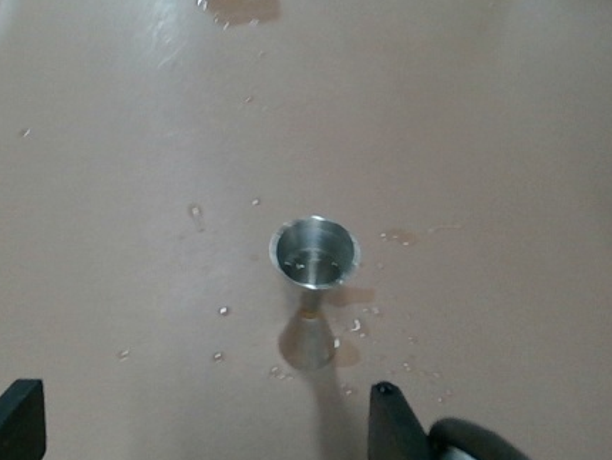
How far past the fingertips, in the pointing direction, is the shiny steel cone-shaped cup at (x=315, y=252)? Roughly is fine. 17 centimeters
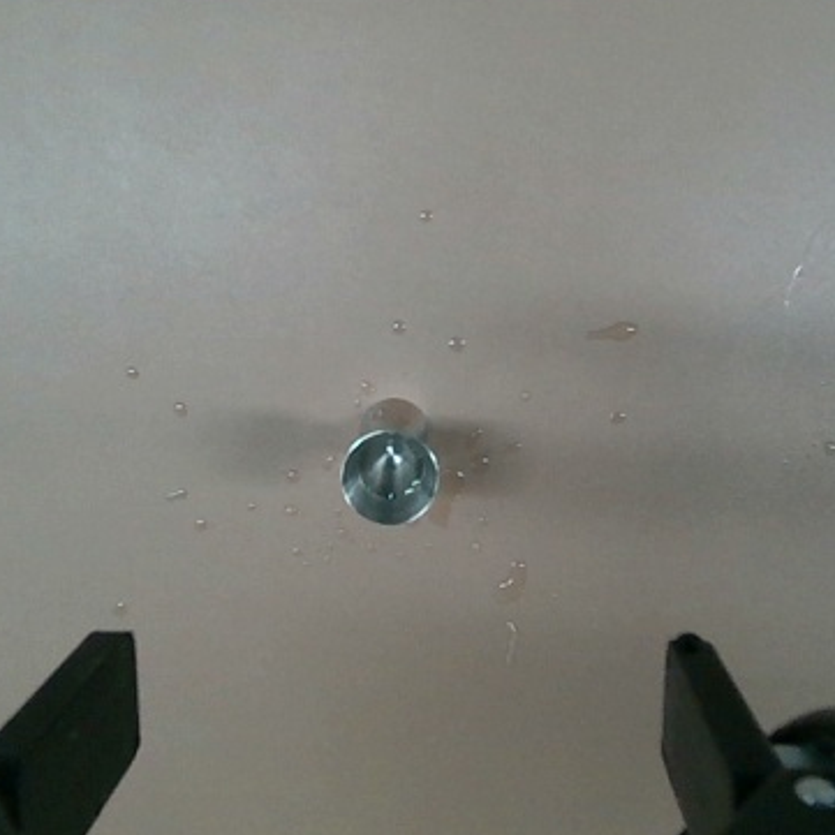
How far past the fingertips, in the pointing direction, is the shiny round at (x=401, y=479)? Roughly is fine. 29 centimeters
